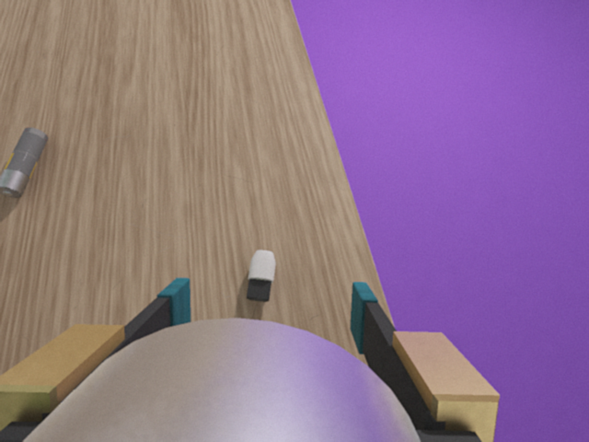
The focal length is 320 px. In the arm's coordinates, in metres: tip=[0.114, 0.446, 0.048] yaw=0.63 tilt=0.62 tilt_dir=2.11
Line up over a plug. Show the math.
Plug: pixel (260, 276)
Where the gripper would land, going straight down: (270, 317)
Error right in the image ≈ -0.007 m
Error up in the image ≈ 0.023 m
Image right, in the arm's axes = (cos(yaw), sin(yaw)) = (cos(0.63), sin(0.63)) = (0.808, 0.589)
Image up, in the arm's axes = (-sin(yaw), cos(yaw)) = (-0.589, 0.808)
Move = error right × image right + error up × image up = -0.007 × (0.808, 0.589) + 0.023 × (-0.589, 0.808) = (-0.019, 0.014) m
New position = tip + move = (0.114, 0.446) + (-0.019, 0.014) = (0.095, 0.460) m
Length of the move = √((-0.019)² + 0.014²) = 0.024 m
Lined up before the move (within 0.02 m)? 0.024 ≥ 0.02, so no
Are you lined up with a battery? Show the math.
Battery: pixel (22, 162)
Where the gripper would land, going straight down: (270, 317)
Error right in the image ≈ -0.171 m
Error up in the image ≈ 0.094 m
Image right, in the arm's axes = (cos(yaw), sin(yaw)) = (cos(0.63), sin(0.63)) = (0.808, 0.589)
Image up, in the arm's axes = (-sin(yaw), cos(yaw)) = (-0.589, 0.808)
Move = error right × image right + error up × image up = -0.171 × (0.808, 0.589) + 0.094 × (-0.589, 0.808) = (-0.194, -0.025) m
New position = tip + move = (0.114, 0.446) + (-0.194, -0.025) = (-0.080, 0.421) m
Length of the move = √((-0.194)² + (-0.025)²) = 0.196 m
Lined up (within 0.02 m)? 0.196 ≥ 0.02, so no
